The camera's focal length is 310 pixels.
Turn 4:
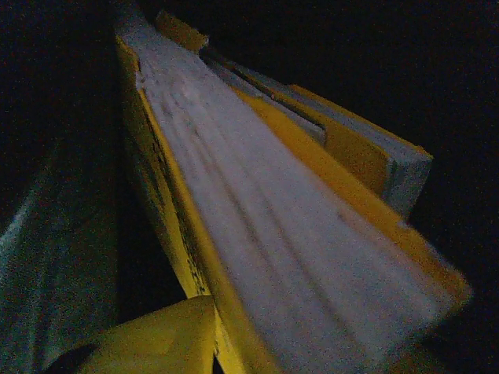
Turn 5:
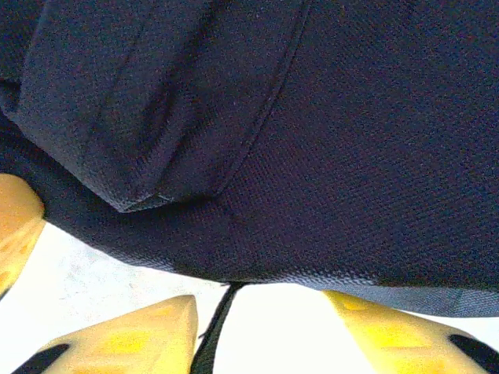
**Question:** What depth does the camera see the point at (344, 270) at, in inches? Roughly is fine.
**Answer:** 3 inches.

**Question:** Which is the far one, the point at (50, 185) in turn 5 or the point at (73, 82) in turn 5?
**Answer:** The point at (50, 185) in turn 5.

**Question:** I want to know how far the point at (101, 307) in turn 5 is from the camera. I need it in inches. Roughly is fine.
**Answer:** 9 inches.

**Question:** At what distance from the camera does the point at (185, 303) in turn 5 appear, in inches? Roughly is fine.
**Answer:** 3 inches.

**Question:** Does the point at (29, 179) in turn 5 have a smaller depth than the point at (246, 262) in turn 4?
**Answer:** No.

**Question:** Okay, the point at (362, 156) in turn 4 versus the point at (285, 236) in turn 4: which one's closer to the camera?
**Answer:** The point at (285, 236) in turn 4.

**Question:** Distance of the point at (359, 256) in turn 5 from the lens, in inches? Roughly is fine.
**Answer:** 3 inches.

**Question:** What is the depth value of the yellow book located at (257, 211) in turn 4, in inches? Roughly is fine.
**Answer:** 3 inches.

